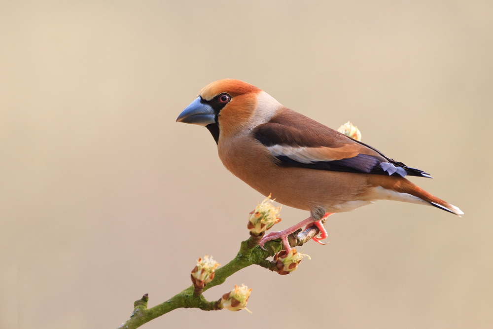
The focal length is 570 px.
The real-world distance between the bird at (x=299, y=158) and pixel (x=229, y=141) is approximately 0.041 m.
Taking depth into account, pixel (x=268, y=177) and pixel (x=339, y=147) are 0.044 m apart.
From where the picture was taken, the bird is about 0.318 m away.
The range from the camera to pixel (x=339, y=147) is 0.326 m.
